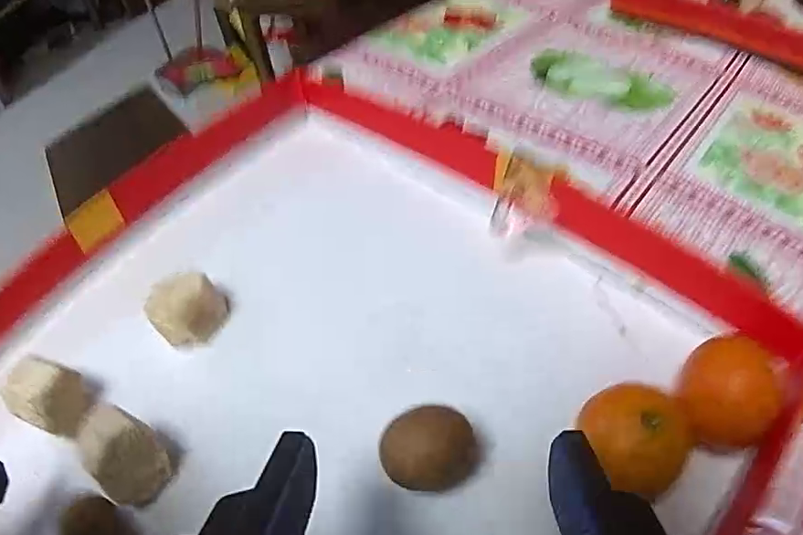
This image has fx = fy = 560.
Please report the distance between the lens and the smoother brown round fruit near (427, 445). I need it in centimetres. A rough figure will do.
13 cm
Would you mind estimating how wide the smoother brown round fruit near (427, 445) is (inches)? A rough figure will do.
1 in
